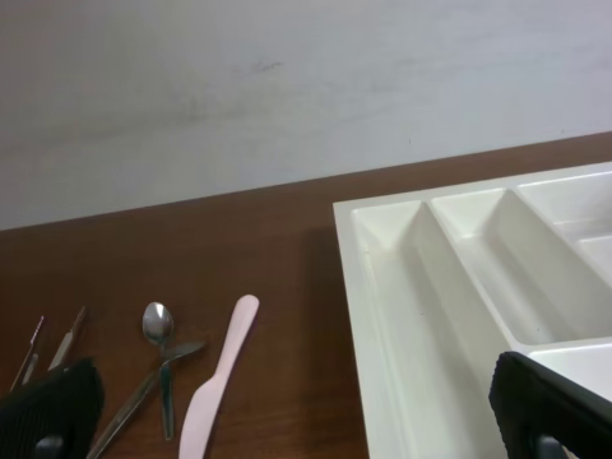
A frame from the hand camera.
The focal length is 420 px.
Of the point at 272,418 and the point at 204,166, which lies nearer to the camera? the point at 272,418
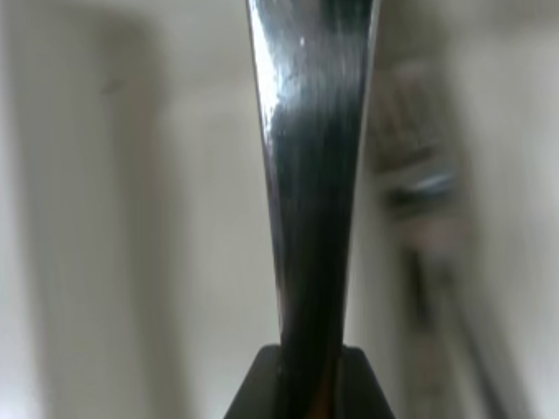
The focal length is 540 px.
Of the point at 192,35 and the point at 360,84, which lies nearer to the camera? the point at 360,84
